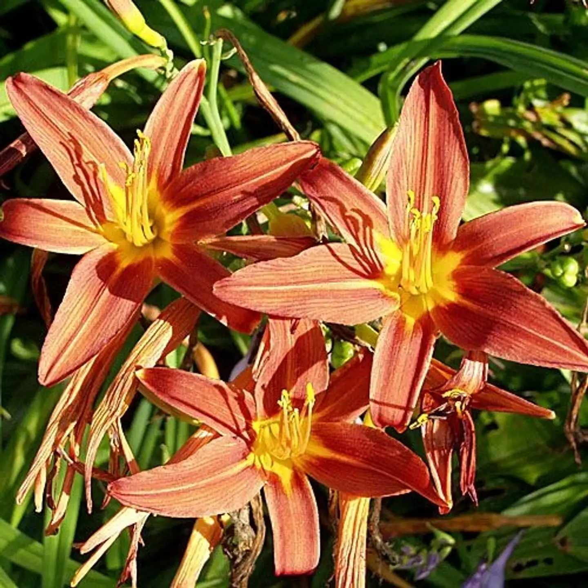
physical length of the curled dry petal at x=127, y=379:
79 mm
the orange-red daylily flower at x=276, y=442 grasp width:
106 mm
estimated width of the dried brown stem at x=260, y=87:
5 mm
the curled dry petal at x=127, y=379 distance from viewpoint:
463 mm
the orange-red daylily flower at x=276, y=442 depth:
475 mm
